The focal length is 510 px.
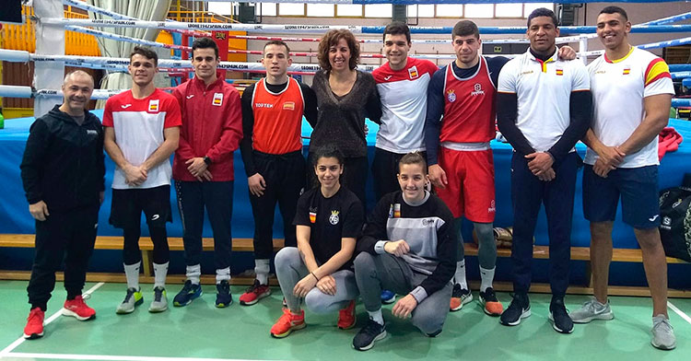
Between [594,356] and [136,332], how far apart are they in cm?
203

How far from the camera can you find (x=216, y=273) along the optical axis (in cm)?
290

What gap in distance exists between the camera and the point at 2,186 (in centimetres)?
314

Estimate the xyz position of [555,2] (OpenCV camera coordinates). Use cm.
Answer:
(130, -110, 314)

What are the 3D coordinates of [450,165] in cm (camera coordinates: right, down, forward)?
(53, -8, 254)

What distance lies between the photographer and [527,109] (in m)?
2.36

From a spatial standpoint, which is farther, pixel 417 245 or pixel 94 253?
pixel 94 253

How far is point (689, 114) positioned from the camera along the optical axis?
910 centimetres

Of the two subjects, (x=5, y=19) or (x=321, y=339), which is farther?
(x=5, y=19)

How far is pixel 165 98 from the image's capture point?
253 centimetres

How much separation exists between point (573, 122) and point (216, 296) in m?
2.04

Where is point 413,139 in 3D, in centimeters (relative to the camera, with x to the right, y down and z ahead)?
(34, -21, 257)

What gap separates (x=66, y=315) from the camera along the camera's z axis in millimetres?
2520

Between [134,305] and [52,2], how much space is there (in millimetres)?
1977

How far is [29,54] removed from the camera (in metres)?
3.06

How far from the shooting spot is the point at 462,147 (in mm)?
2518

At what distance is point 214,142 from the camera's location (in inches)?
103

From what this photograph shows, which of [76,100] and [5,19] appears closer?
[76,100]

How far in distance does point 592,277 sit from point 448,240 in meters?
0.94

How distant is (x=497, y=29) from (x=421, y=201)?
5.97 ft

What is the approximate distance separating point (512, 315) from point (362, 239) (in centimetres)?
83
